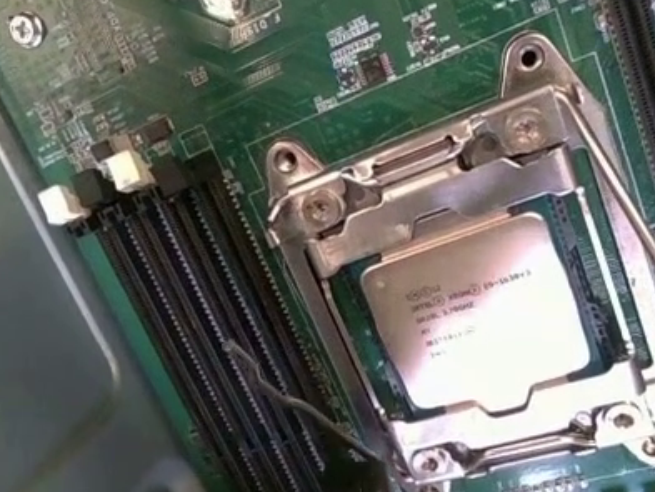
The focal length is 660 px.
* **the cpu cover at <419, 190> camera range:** 0.14 m.
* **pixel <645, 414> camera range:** 0.15 m.
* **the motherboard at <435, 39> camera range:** 0.14 m.
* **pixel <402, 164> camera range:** 0.14 m.
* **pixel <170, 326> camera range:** 0.17 m.
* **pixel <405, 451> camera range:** 0.16 m.
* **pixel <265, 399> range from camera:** 0.17 m.
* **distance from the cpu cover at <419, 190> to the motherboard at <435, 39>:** 0.03 m.
